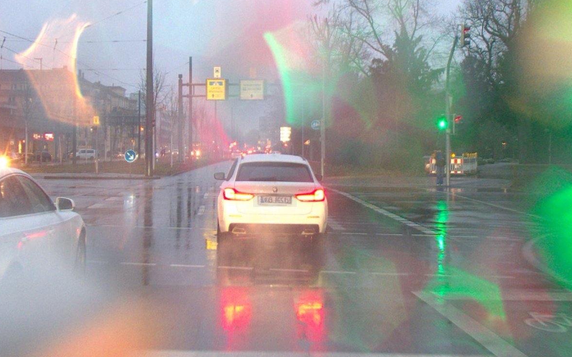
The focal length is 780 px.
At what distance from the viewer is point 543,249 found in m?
13.0

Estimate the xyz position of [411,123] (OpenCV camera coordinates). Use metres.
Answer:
(9.54, -3.97, 59.31)

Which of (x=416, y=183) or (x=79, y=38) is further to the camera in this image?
(x=416, y=183)

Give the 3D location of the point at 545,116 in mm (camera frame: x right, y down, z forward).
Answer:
(4247, -965, 12816)

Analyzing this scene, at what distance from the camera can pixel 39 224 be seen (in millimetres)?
6730

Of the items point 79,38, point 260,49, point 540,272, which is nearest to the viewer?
point 540,272

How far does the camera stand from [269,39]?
64.5m

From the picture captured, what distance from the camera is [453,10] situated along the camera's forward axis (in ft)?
42.5

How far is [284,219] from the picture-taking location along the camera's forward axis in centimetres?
1204

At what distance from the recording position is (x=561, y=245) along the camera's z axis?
13090 millimetres

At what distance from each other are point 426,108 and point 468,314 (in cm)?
5319

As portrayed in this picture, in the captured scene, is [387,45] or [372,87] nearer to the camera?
[372,87]

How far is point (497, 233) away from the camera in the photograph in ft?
42.6

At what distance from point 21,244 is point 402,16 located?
202 feet

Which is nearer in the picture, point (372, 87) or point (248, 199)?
point (248, 199)

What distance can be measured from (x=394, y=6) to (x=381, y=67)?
10.2m

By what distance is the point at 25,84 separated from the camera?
59740 mm

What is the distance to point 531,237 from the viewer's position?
12.9 meters

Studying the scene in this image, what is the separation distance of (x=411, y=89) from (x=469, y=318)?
170 feet

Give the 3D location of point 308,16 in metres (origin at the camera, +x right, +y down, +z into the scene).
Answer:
(1.90, -12.86, 64.46)

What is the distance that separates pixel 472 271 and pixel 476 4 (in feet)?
14.8

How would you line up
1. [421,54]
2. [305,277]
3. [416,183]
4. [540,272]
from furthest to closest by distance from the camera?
1. [421,54]
2. [416,183]
3. [305,277]
4. [540,272]

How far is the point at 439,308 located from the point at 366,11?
199 feet
